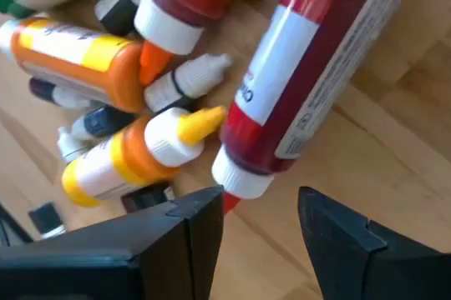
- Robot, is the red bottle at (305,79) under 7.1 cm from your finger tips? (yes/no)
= Yes.
